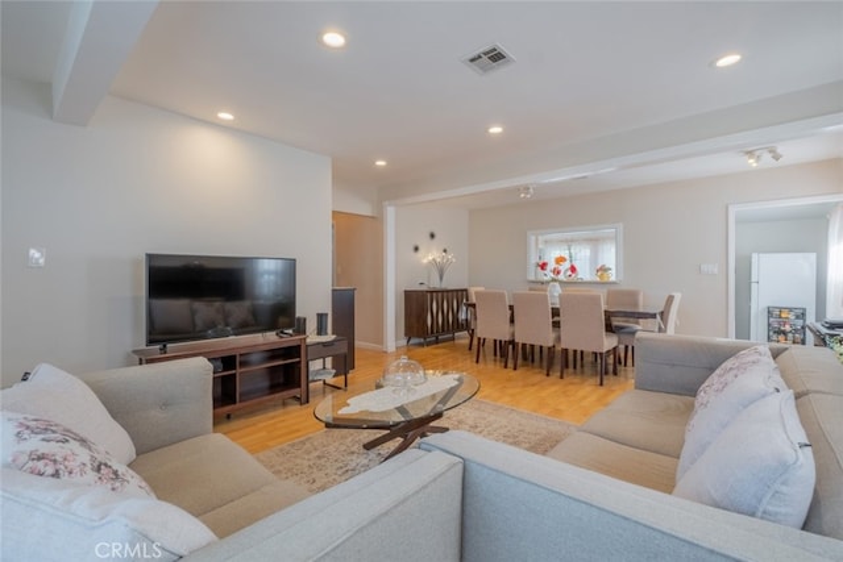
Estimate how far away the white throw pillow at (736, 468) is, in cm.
78.9
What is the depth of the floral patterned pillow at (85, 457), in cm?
80.9
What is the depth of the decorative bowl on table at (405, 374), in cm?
238.5
